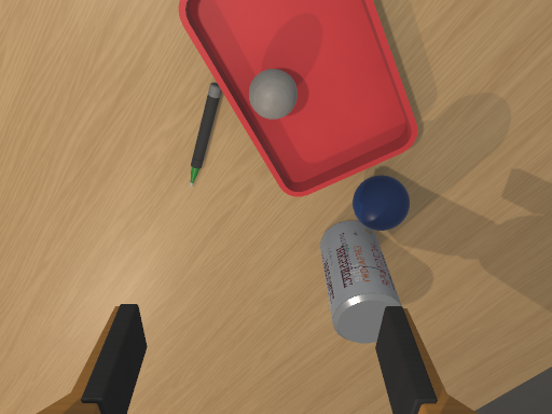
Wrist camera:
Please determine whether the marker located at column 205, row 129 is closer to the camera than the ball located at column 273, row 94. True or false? False.
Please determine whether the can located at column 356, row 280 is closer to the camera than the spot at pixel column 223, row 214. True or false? True.
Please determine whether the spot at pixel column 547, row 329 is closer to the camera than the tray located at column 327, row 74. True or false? False.
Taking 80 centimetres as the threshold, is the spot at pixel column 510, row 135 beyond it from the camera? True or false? False.
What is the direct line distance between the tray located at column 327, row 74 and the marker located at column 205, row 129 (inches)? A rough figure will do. Looks like 5 inches.
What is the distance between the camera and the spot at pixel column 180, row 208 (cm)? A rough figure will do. Looks like 45 centimetres.
